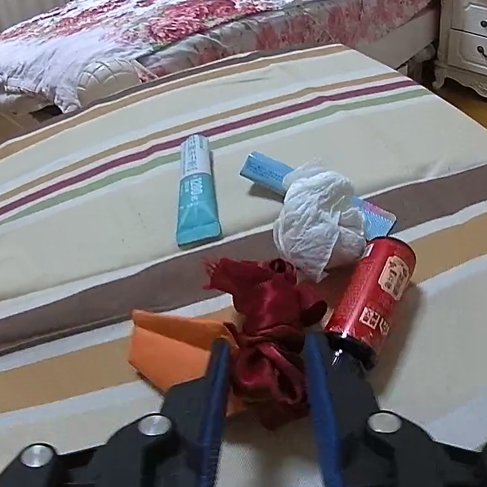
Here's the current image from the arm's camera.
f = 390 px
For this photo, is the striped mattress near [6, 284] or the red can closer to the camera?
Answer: the red can
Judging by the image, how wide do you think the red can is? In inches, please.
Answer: about 0.9 inches
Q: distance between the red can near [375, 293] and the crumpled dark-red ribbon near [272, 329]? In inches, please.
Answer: about 1.7 inches
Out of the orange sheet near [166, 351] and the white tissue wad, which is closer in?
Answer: the orange sheet
